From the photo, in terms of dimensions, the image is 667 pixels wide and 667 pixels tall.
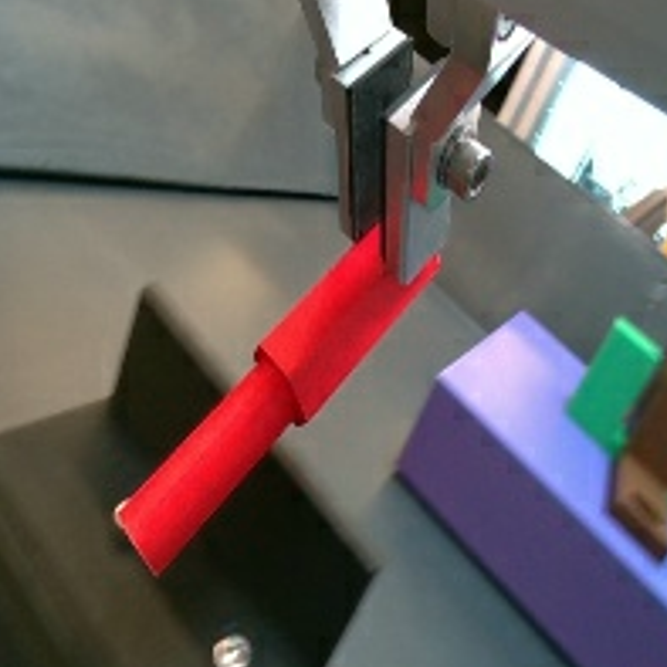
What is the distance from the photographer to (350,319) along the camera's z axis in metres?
0.147

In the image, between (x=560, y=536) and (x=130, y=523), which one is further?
(x=560, y=536)

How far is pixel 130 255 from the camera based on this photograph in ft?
1.045

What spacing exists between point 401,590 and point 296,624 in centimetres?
7.4

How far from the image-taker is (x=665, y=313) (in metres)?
0.490

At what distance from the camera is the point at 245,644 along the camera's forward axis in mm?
168

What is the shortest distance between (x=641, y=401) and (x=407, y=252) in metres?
0.264

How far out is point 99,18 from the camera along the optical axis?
36.8 centimetres

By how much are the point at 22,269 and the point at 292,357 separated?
18.6 centimetres

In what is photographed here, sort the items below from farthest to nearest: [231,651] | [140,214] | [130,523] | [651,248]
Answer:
[651,248], [140,214], [231,651], [130,523]

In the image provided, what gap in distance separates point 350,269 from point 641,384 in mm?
250

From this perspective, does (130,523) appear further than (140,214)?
No

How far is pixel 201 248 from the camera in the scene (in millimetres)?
369

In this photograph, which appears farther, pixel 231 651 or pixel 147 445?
pixel 147 445

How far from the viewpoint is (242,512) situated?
0.621ft

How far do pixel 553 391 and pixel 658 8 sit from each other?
0.326m

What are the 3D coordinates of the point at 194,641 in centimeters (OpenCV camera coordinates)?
(-4.4, 7.3, 16.9)

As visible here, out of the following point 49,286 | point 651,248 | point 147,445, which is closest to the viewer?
point 147,445

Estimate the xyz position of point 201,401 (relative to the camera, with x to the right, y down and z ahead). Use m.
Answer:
(-0.048, 0.019, 0.195)

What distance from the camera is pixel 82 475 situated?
0.190 meters

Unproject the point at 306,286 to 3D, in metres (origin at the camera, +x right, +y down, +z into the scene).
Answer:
(-0.020, -0.027, 0.413)

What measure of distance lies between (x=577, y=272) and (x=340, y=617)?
44.6cm

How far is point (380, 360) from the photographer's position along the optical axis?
1.282 ft
